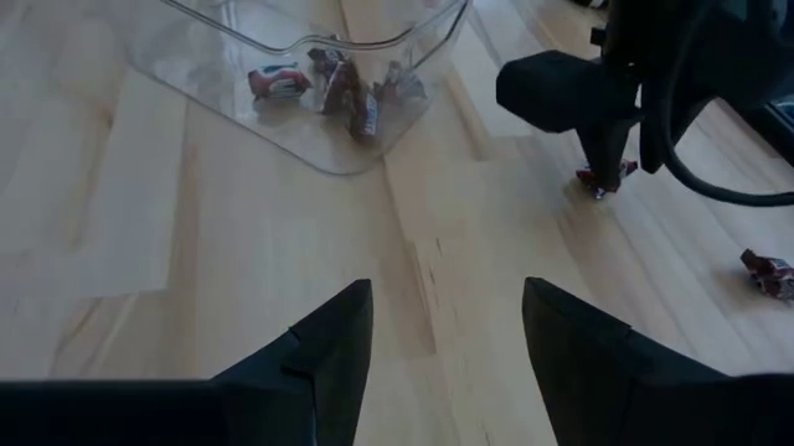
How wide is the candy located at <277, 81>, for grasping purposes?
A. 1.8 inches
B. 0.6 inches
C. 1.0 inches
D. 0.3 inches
C. 1.0 inches
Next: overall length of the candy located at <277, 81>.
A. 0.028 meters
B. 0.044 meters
B. 0.044 meters
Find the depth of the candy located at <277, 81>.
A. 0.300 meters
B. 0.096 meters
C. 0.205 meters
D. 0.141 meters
A. 0.300 meters
